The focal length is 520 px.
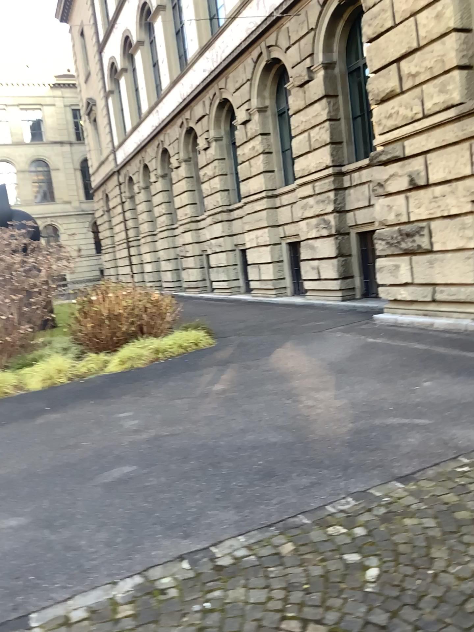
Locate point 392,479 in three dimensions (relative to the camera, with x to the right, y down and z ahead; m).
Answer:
(1.02, 1.11, 3.39)

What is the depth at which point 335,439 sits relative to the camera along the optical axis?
13.7 ft

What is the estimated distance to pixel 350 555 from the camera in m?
2.62

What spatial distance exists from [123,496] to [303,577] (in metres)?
1.61

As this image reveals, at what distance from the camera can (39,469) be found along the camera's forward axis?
4430 mm

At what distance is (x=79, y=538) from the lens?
3.10 meters

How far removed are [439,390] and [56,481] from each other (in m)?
3.53

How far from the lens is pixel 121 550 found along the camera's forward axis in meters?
2.92

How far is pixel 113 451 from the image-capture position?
15.1 ft

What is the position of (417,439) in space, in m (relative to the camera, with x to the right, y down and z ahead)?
(1.38, 0.99, 3.96)

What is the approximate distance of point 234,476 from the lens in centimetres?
375

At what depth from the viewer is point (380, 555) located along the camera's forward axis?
2.59m

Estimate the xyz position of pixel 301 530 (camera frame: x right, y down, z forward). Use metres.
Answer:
(0.37, 1.25, 2.92)

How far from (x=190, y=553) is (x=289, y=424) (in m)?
1.99

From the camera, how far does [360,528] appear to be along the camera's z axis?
2.86 m
